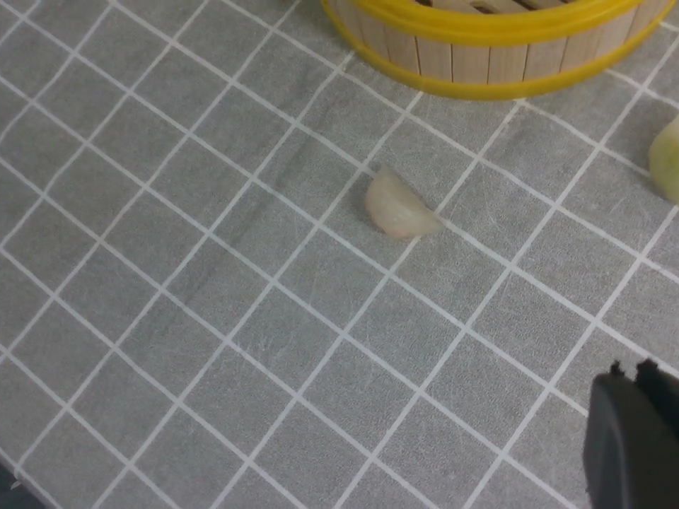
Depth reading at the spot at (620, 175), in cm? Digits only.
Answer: 33.1
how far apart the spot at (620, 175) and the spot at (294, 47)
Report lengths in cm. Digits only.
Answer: 20.2
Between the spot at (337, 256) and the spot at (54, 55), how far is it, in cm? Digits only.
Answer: 23.4
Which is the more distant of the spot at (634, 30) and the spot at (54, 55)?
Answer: spot at (54, 55)
